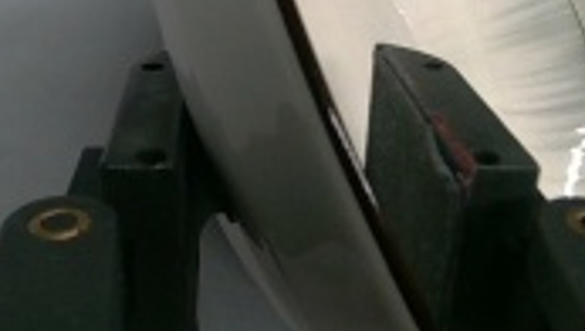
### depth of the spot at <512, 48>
213 mm

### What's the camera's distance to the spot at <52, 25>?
153 mm

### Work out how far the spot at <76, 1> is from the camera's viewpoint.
159 mm

